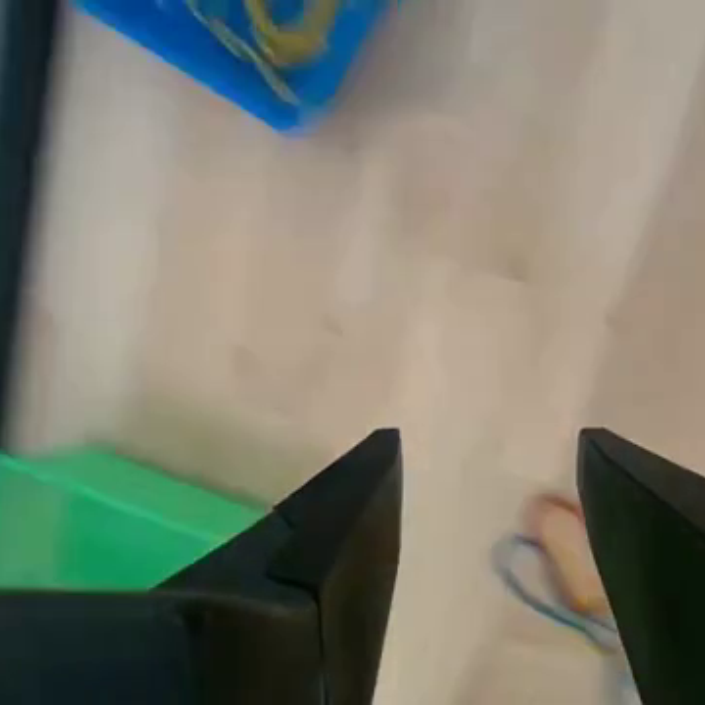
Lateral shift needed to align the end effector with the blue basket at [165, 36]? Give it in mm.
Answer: Left: 118 mm.
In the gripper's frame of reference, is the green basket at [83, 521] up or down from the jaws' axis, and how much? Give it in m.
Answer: Down: 0.157 m.
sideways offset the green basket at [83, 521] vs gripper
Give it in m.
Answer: Left: 0.214 m.
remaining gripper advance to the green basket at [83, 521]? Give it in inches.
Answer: 8.4 in.
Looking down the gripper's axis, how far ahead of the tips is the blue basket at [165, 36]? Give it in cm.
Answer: 18.4 cm.
